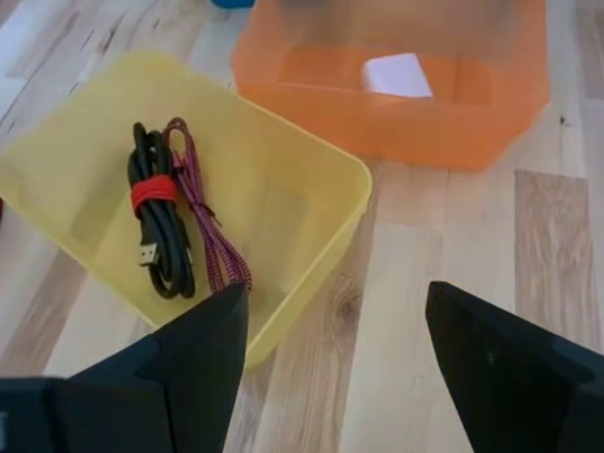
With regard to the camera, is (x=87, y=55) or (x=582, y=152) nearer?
(x=582, y=152)

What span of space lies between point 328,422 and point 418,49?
0.290 metres

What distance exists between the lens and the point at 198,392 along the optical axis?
0.226 feet

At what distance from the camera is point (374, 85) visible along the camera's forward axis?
0.968 ft

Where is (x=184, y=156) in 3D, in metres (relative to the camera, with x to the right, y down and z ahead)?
(-0.084, -0.050, 0.301)

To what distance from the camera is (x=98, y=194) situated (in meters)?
0.293

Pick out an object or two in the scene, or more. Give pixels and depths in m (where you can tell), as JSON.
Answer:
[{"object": "yellow bin", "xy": [275, 185], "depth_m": 0.290}, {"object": "maroon cord", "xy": [202, 211]}]

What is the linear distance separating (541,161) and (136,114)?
28.4 centimetres

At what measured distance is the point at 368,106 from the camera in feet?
0.830

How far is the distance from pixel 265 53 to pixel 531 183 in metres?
0.209

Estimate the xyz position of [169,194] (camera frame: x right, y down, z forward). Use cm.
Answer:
(-8.3, -2.0, 26.7)

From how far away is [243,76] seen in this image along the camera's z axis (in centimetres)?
27.3

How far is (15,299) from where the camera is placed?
26.7cm

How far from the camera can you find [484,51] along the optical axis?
340 millimetres

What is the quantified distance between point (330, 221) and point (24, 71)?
303mm

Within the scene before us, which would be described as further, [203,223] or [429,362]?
[203,223]

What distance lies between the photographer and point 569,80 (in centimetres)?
32.2

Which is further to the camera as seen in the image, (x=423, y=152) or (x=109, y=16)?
(x=109, y=16)
